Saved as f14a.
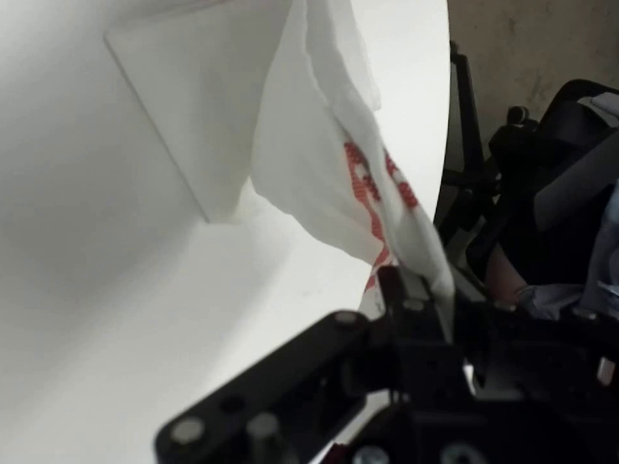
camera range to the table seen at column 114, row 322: 12.9 in
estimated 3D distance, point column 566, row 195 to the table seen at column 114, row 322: 29.4 in
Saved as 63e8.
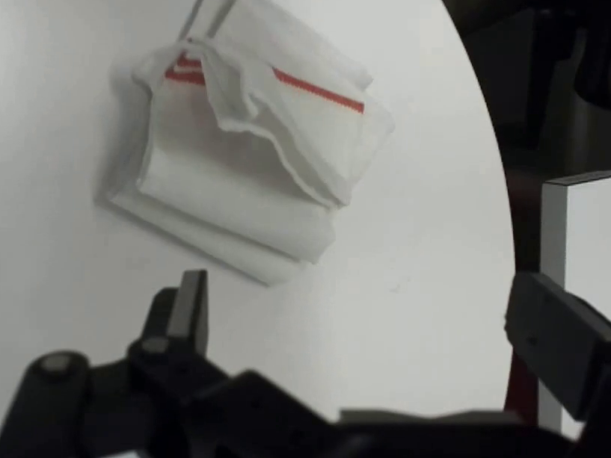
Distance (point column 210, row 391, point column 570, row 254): 20.6 in
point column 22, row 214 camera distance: 12.7 in
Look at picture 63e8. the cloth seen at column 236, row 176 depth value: 13.9 in
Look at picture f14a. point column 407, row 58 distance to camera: 15.6 in
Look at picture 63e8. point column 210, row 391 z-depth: 3.7 in
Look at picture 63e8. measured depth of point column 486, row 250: 19.6 in
